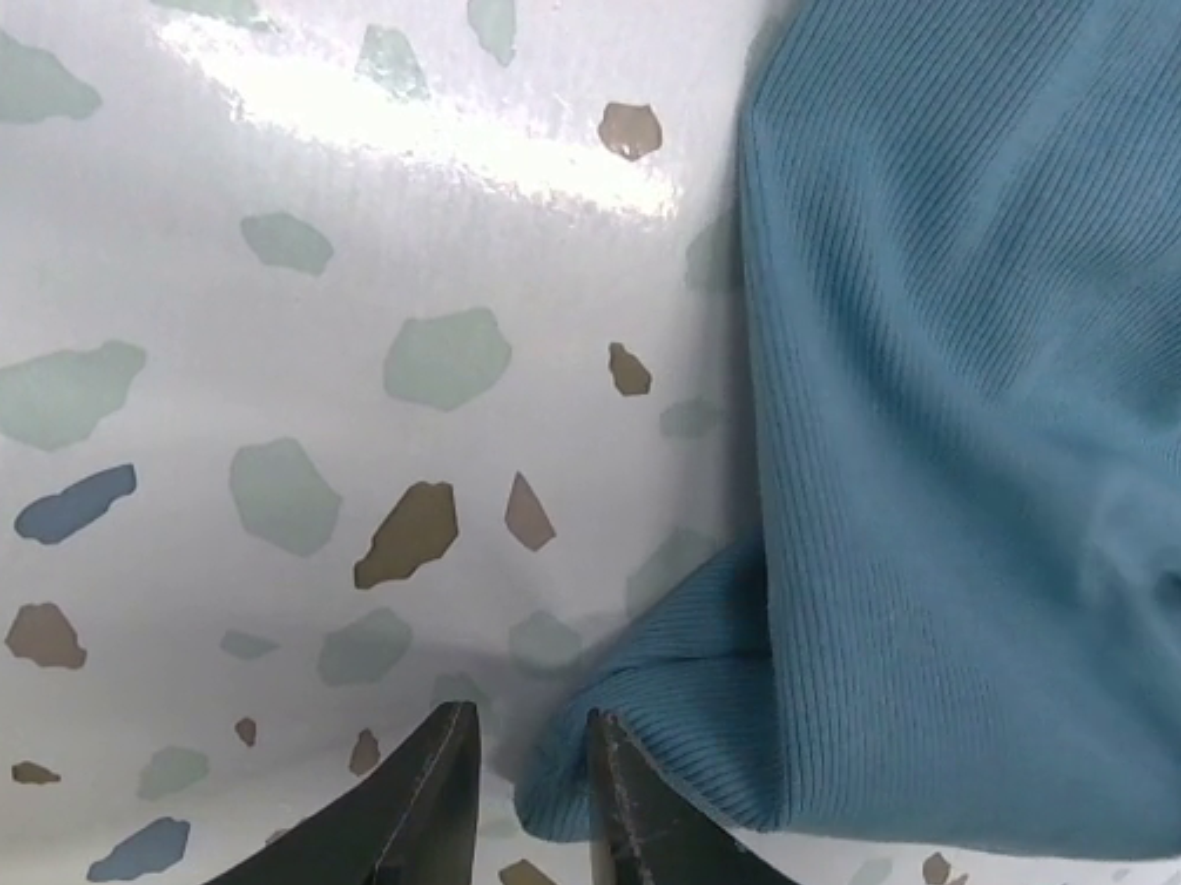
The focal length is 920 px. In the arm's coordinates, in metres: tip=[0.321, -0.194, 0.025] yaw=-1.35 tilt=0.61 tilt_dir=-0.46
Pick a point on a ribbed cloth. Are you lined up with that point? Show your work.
Ribbed cloth: pixel (1031, 217)
Going straight down, the gripper lands at: (500, 683)
Error right in the image ~ 0.092 m
Error up in the image ~ 0.077 m
Image right, in the arm's axes = (cos(yaw), sin(yaw)) = (cos(-1.35), sin(-1.35)) = (0.219, -0.976)
Image up, in the arm's axes = (-sin(yaw), cos(yaw)) = (0.976, 0.219)
Move = error right * image right + error up * image up = 0.092 * (0.219, -0.976) + 0.077 * (0.976, 0.219) = (0.095, -0.073) m
New position = tip + move = (0.321, -0.194) + (0.095, -0.073) = (0.416, -0.267) m
Length of the move = sqrt(0.095**2 + (-0.073)**2) = 0.120 m
Lined up (within 0.02 m)? 0.120 >= 0.02, so no
